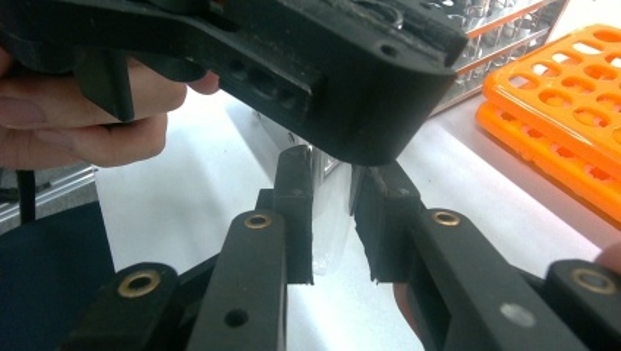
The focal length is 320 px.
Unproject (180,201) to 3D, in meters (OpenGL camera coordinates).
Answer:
(-0.095, -0.019, -0.234)

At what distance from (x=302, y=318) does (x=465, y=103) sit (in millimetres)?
222

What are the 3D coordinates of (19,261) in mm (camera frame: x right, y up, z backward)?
(-246, -73, -268)

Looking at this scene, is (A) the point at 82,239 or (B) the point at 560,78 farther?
(A) the point at 82,239

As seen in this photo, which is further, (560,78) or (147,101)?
(560,78)

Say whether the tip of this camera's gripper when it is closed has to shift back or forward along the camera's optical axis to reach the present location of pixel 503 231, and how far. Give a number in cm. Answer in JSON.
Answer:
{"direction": "forward", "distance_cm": 8.5}

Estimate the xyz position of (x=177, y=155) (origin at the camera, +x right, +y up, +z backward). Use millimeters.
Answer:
(-109, 16, -264)

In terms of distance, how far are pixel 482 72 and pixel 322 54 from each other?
0.849ft

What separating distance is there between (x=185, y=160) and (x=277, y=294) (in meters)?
0.23

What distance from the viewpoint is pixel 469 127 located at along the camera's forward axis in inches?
10.07

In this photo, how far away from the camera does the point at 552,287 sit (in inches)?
2.38

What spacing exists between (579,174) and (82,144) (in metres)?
0.26

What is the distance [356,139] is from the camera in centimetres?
5.7

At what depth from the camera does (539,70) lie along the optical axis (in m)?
0.22

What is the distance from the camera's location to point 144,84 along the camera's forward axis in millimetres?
115

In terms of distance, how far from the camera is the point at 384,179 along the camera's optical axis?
0.271 feet

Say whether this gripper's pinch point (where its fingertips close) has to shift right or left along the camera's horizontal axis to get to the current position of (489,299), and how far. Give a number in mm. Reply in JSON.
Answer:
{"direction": "right", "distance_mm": 20}

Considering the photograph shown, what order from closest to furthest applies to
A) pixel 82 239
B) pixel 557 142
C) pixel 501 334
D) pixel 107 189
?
pixel 501 334 → pixel 557 142 → pixel 107 189 → pixel 82 239

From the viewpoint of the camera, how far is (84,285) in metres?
0.24

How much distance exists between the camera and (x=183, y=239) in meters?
0.21

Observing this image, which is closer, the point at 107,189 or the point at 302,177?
the point at 302,177

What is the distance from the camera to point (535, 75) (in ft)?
0.70

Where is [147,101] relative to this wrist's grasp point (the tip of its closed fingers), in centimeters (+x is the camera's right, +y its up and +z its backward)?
(-6.9, 3.4, -0.6)

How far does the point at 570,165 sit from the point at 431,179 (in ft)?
0.27

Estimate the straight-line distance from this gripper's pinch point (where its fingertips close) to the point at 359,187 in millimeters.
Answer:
21

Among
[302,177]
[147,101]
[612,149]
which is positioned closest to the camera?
[302,177]

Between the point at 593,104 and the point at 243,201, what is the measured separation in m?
0.23
